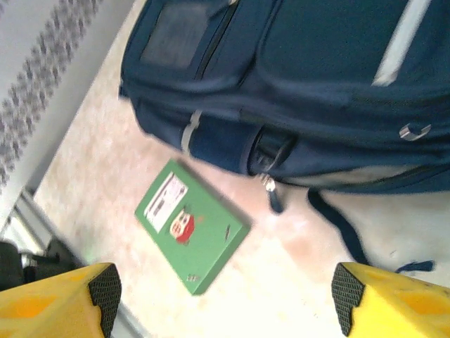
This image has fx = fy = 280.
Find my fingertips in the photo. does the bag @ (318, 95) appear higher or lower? Higher
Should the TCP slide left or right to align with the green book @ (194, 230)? Left
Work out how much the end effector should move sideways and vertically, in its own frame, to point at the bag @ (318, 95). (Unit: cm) Right: 7 cm, then up: 4 cm
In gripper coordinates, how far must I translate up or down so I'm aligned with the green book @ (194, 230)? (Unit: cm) Down: 12 cm
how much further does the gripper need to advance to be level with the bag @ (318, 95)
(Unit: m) 0.14 m
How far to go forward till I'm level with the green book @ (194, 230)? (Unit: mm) 179 mm
